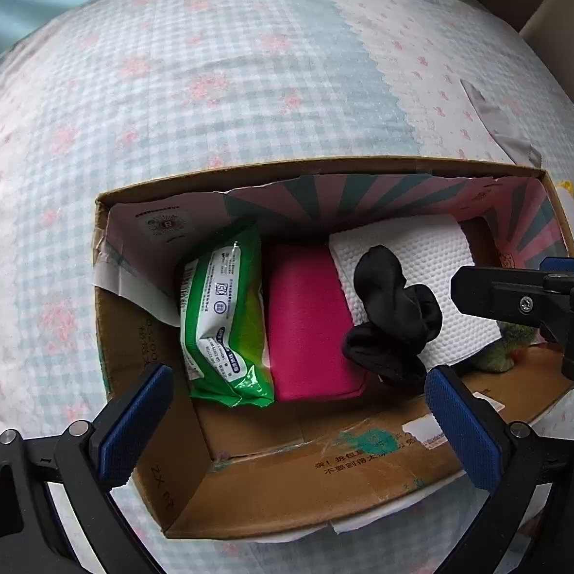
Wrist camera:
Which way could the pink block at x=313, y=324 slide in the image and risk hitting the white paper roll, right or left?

right

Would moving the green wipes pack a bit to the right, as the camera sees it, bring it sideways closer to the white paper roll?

yes

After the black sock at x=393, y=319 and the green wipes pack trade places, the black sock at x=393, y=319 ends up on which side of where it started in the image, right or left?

left

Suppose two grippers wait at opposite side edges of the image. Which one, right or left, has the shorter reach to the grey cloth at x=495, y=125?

right

